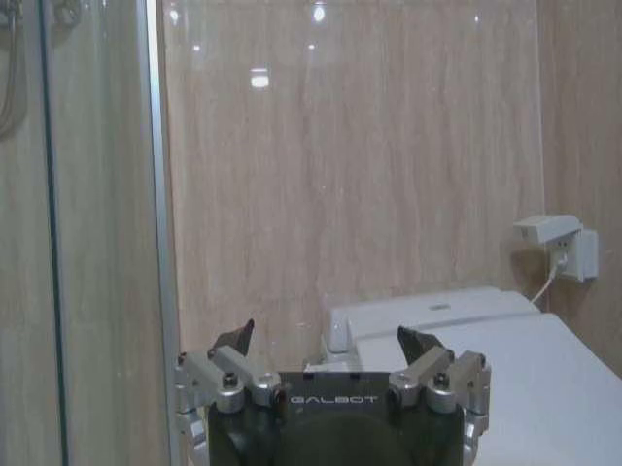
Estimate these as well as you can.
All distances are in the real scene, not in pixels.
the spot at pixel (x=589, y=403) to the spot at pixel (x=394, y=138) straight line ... 619 mm
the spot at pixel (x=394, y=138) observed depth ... 897 mm
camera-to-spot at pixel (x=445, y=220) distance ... 916 mm
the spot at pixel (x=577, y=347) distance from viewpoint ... 529 mm
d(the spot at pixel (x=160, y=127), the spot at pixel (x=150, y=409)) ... 509 mm
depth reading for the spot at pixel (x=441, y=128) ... 913 mm
